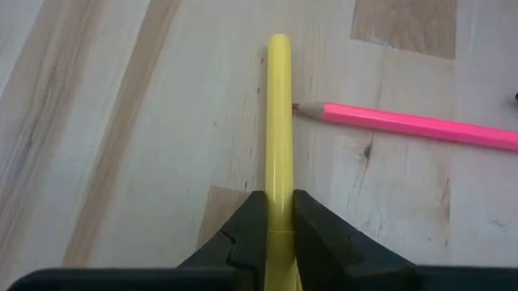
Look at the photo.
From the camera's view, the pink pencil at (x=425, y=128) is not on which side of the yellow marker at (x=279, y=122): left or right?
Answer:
left
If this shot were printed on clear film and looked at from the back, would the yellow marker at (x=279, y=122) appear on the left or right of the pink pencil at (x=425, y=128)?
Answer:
right
